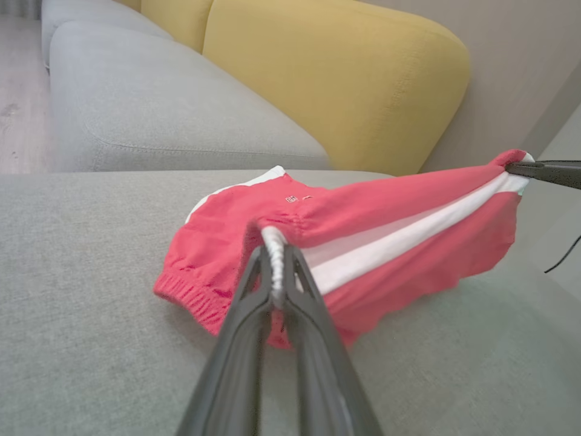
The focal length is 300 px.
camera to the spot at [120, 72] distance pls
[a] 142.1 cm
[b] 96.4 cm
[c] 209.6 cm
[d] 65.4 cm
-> d
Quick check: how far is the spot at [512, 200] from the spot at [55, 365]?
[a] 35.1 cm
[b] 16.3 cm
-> a
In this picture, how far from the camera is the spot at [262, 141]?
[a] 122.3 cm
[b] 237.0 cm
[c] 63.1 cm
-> c
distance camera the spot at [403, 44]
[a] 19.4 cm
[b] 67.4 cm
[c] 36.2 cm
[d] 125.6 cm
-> b
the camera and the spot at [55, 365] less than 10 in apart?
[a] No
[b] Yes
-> b
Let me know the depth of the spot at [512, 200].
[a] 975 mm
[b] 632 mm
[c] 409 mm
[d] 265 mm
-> d
